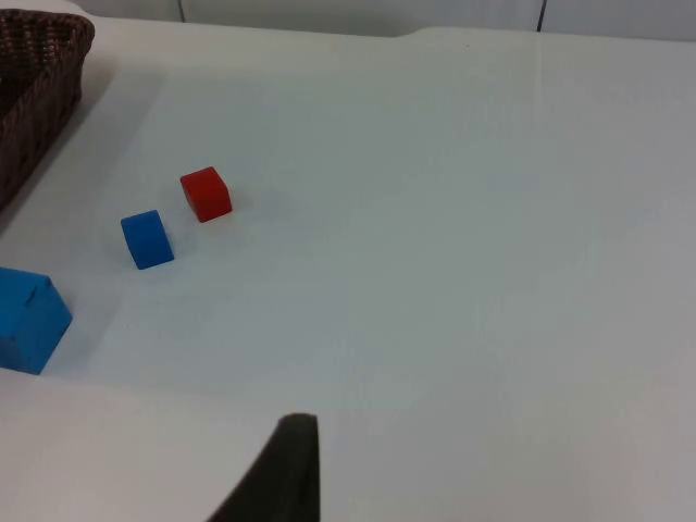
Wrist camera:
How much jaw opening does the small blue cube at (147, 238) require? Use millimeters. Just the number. 30
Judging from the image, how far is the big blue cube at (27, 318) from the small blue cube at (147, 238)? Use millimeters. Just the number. 102
